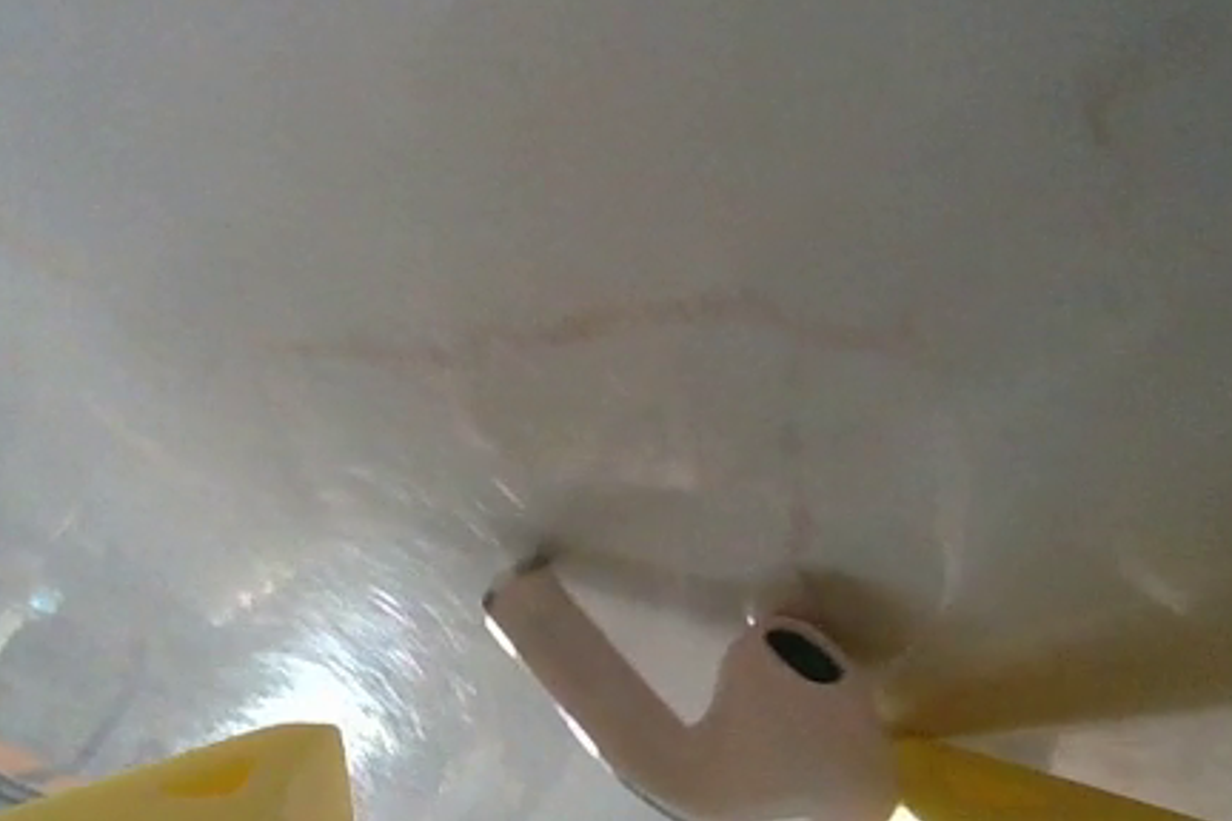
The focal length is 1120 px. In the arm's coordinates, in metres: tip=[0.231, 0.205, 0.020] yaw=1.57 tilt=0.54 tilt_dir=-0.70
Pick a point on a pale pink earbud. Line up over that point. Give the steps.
Pale pink earbud: at (782, 768)
Where the gripper would land: (637, 683)
Error right in the image ≈ 0.014 m
Error up in the image ≈ 0.017 m, ignoring height (the point only appears below the landing spot because of the viewpoint)
Image right, in the arm's axes = (cos(yaw), sin(yaw)) = (cos(1.57), sin(1.57)) = (0.001, 1.000)
Image up, in the arm's axes = (-sin(yaw), cos(yaw)) = (-1.000, 0.001)
Move = error right · image right + error up · image up = 0.014 · (0.001, 1.000) + 0.017 · (-1.000, 0.001) = (-0.017, 0.014) m
Goal = tip + move = (0.231, 0.205) + (-0.017, 0.014) = (0.214, 0.219) m
Distance to move = √((-0.017)² + 0.014²) = 0.022 m
Lined up before moving (within 0.02 m)? 0.022 ≥ 0.02, so no
